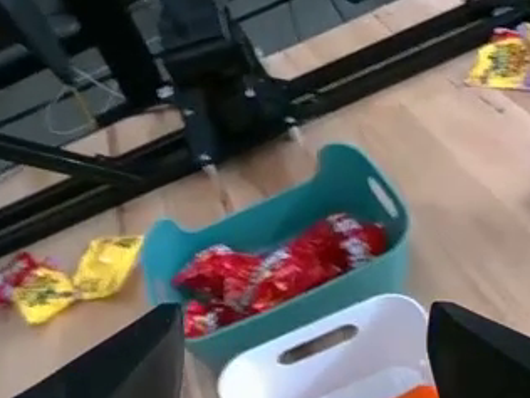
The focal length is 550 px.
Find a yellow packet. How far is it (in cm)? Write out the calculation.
Pixel: (108, 262)
Edges: (84, 300), (123, 237)
Apparent size = √((123 − 84)² + (300 − 237)²) = 74 px
Real size ≈ 7.9 cm
Distance from the camera = focal length × real size ÷ apparent size = 550 × 7.9 ÷ 74 = 58.7 cm
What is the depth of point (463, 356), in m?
0.09
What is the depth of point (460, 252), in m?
0.46
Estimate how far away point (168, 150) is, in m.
0.67
